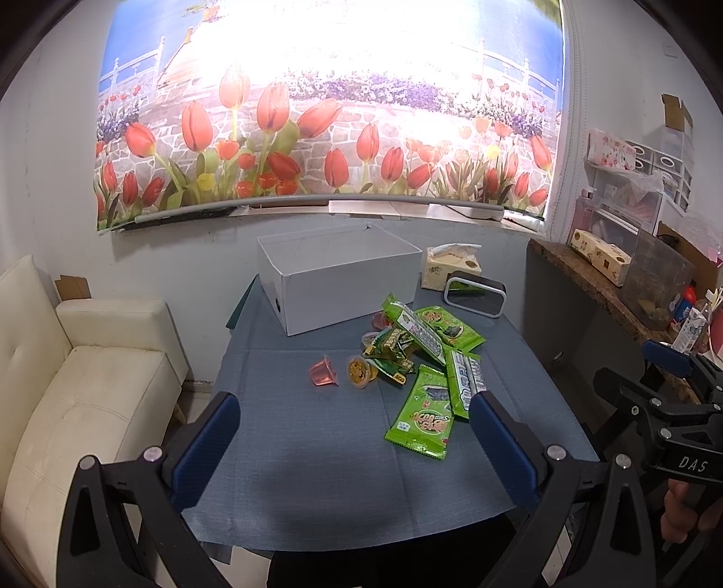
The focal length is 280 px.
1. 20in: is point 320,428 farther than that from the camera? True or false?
False.
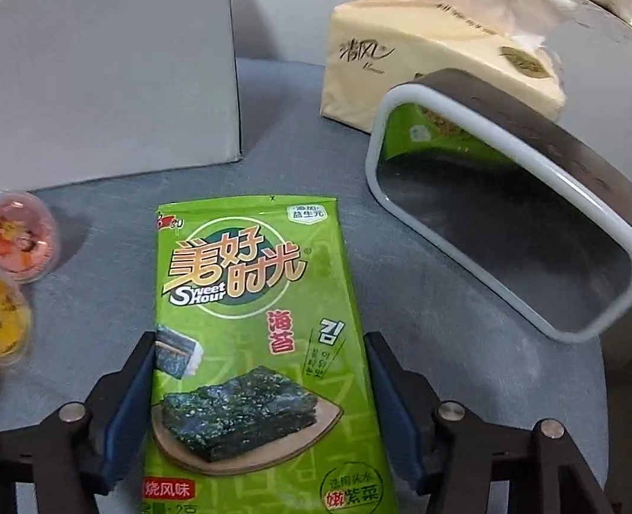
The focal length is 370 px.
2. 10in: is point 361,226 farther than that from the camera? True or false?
False.
